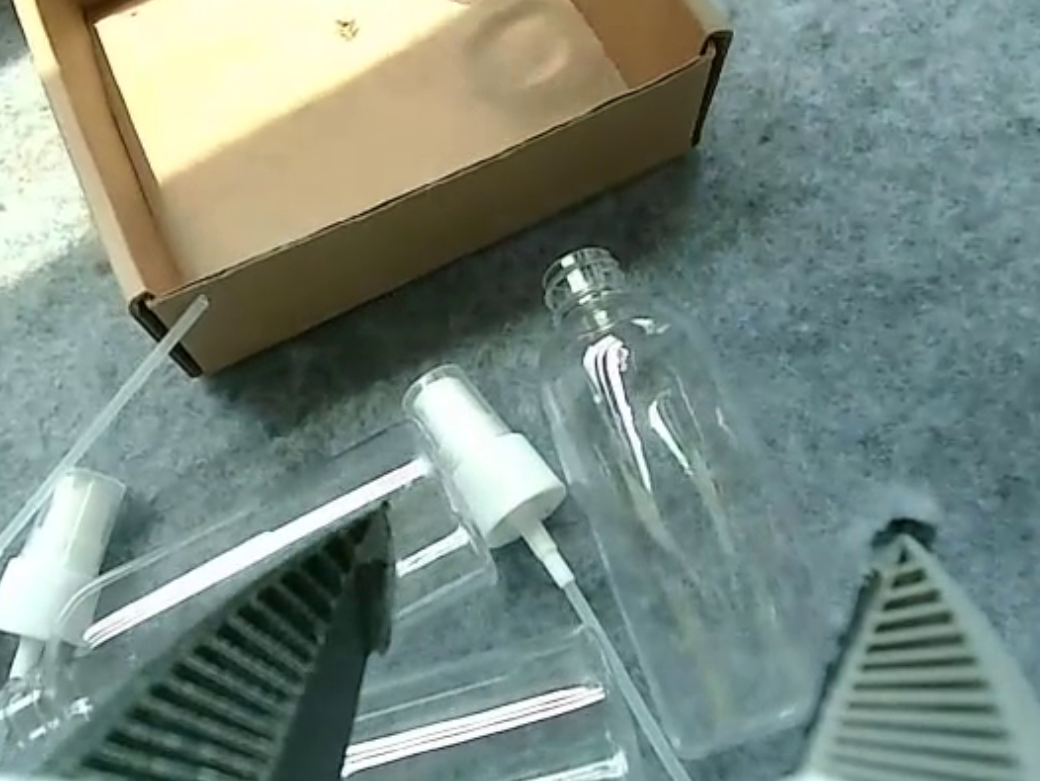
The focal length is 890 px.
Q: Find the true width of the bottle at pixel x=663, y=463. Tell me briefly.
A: The real width of the bottle at pixel x=663, y=463 is roughly 4.4 centimetres.
